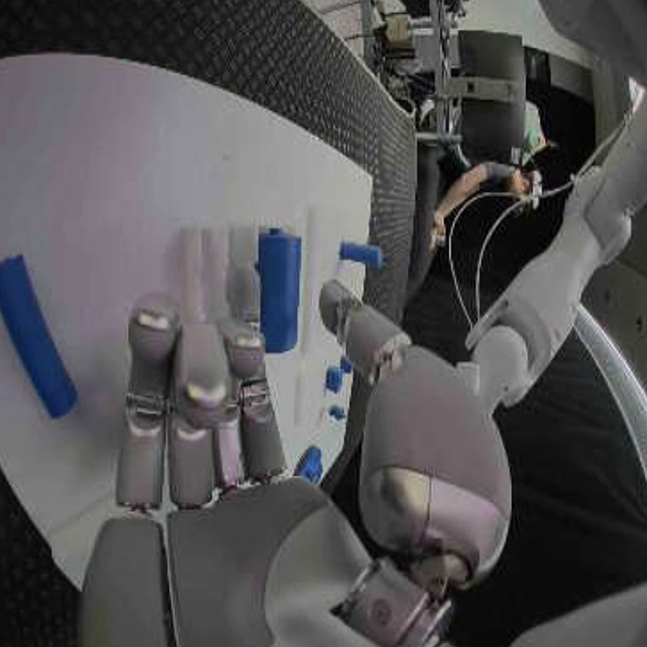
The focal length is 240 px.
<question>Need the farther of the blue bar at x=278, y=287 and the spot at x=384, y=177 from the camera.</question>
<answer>The spot at x=384, y=177 is the more distant one.</answer>
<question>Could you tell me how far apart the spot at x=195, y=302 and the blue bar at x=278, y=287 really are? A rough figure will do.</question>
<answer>That's roughly 5 cm.</answer>
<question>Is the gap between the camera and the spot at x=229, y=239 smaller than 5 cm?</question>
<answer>no</answer>
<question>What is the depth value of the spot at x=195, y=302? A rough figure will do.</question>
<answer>The camera is 11 cm from the spot at x=195, y=302.</answer>
